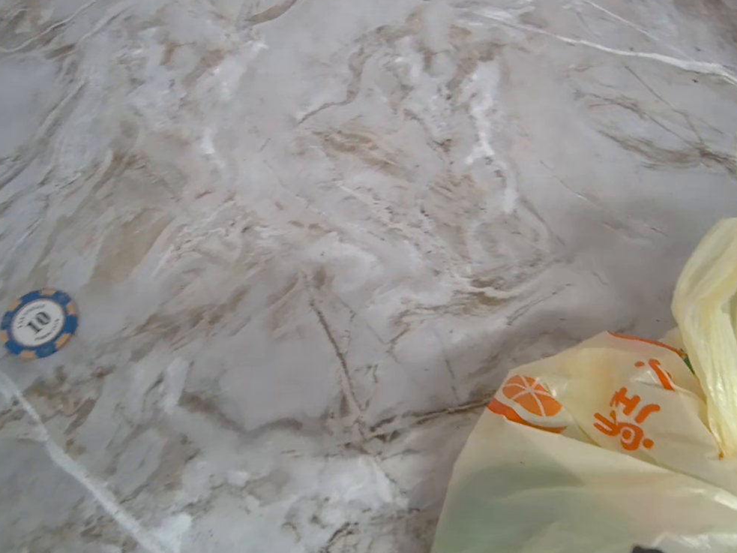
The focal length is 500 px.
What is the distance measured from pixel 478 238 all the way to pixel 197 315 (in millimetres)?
188

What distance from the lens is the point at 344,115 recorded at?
0.385 m

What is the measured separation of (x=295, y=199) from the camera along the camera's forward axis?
0.347 meters

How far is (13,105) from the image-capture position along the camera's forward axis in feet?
1.202

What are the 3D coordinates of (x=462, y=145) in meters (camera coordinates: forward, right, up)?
(0.381, 0.071, 0.090)

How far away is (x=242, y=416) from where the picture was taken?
0.279 meters

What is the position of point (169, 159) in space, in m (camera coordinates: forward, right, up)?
(0.355, -0.137, 0.074)

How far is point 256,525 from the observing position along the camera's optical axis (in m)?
0.255

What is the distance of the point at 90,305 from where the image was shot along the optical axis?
30.3 centimetres

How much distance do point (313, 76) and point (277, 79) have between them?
0.028m

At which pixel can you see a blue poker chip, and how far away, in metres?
[40,323], 0.293 metres

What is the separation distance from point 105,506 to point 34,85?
0.944 ft

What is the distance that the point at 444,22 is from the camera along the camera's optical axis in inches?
17.36

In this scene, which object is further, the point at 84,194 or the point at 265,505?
the point at 84,194

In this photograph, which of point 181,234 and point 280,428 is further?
point 181,234

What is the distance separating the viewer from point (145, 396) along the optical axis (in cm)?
28.1

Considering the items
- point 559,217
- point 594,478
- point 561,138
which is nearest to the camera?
point 594,478

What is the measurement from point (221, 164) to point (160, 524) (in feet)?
0.707
